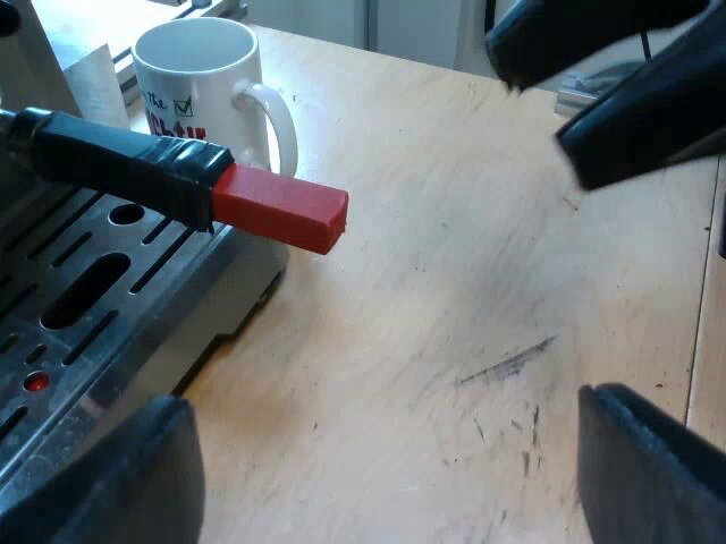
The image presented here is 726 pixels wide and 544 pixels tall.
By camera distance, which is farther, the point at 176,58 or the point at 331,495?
the point at 176,58

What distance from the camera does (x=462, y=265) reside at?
446 millimetres

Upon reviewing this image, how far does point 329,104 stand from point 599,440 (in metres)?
0.514

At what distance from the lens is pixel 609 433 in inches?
4.12

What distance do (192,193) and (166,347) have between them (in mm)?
116

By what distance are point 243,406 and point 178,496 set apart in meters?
0.261

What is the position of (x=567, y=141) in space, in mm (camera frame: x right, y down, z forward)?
(55, -42, 194)

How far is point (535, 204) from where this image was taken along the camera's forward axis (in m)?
0.494

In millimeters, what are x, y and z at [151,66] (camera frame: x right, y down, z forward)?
(-135, -137, 424)

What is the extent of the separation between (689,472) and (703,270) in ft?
1.328

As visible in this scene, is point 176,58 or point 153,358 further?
point 176,58

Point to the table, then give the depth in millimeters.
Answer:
(454, 283), 434 millimeters

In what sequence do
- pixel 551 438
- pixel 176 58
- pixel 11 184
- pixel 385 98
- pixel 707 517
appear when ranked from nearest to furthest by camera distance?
pixel 707 517 < pixel 551 438 < pixel 11 184 < pixel 176 58 < pixel 385 98

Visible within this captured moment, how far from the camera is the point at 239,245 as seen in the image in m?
0.377

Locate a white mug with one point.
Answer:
(193, 68)

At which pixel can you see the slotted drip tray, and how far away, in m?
(79, 329), 0.324 m

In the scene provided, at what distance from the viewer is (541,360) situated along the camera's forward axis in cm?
39.2

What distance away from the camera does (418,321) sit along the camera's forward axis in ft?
1.348

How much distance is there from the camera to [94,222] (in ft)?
1.241

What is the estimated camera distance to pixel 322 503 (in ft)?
1.070
